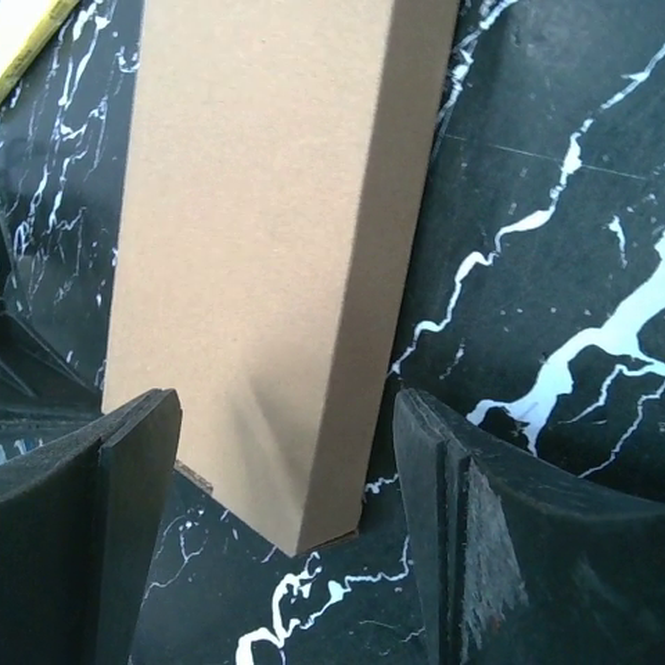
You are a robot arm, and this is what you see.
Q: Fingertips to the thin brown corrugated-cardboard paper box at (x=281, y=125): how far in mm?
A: 80 mm
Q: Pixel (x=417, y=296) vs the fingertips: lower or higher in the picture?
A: higher
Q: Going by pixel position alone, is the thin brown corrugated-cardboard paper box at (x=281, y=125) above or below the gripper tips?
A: above
